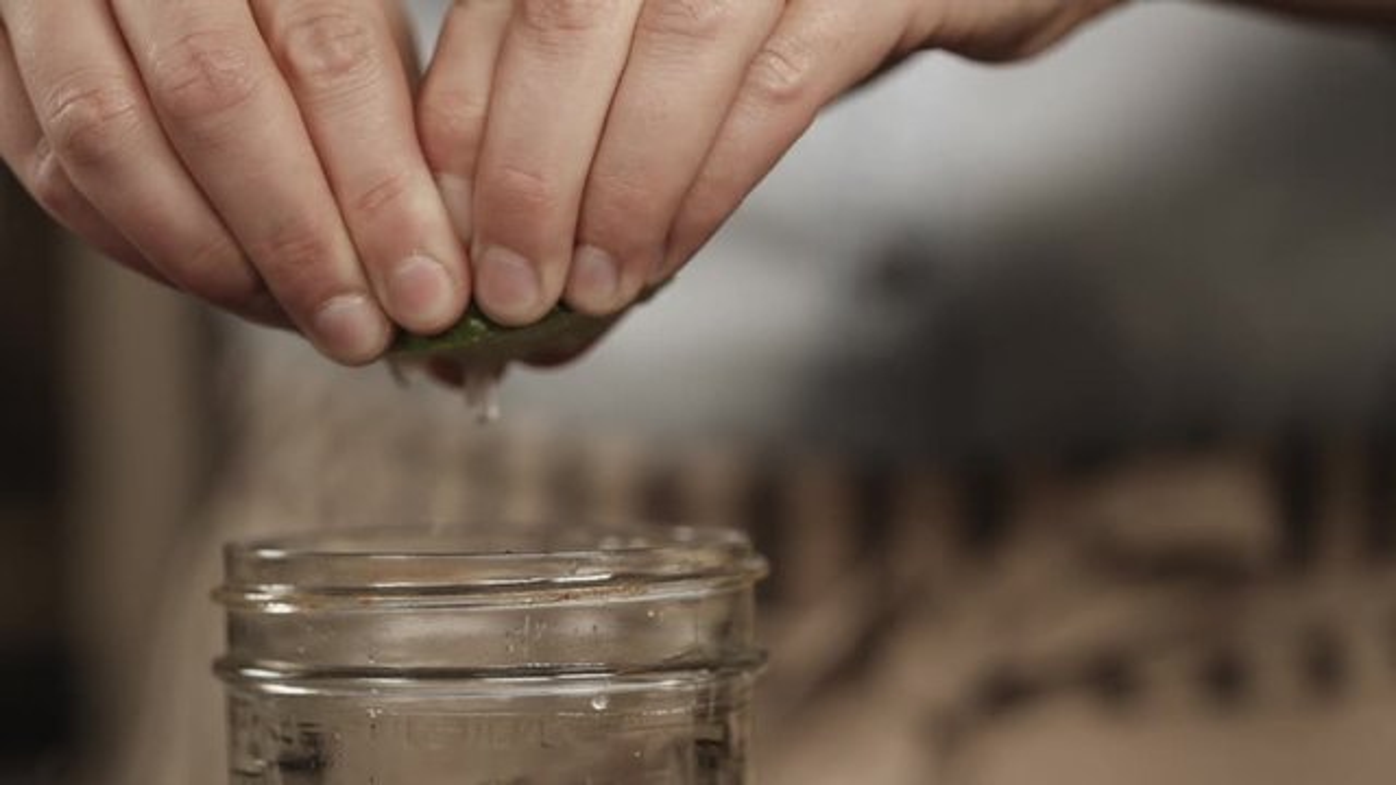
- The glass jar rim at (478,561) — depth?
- 55.3 cm
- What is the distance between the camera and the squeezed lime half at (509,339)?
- 58.8 cm
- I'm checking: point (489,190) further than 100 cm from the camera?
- no
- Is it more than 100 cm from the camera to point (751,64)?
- no
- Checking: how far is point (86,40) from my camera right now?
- 58.8 cm
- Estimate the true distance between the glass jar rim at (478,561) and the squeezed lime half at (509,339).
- 5.0 cm
